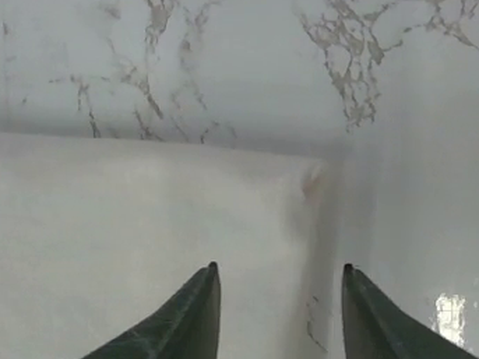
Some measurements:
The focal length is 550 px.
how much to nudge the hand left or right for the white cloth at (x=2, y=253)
Looks like 13 centimetres left.
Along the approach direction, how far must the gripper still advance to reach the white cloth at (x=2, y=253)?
6 centimetres forward.
